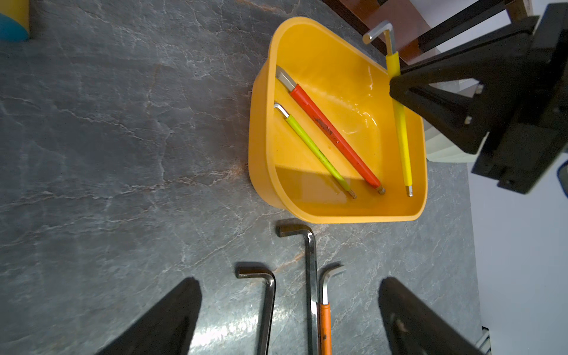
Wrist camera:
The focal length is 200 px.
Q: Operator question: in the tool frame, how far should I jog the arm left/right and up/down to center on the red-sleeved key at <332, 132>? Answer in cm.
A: right by 5.7cm, up by 2.1cm
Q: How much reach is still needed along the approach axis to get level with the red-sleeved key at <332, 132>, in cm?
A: roughly 18.1cm
